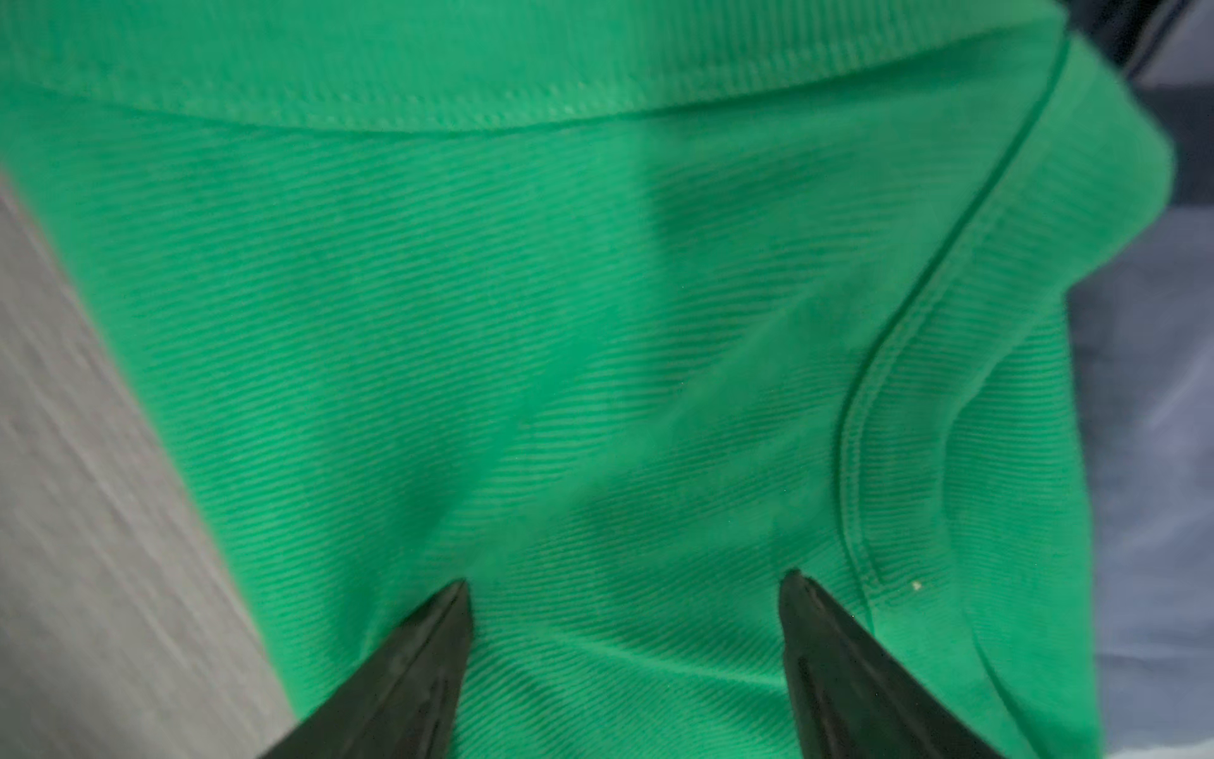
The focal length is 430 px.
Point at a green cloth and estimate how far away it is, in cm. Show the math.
Pixel: (575, 304)
Edge pixels: (128, 379), (1070, 379)
Apparent span = 1070 - 128 = 942 px
True span ≈ 18.8 cm
Depth = focal length * true span / apparent span = 430 * 18.8 / 942 = 8.6 cm
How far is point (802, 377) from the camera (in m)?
0.092
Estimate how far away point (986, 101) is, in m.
0.079
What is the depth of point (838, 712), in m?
0.081
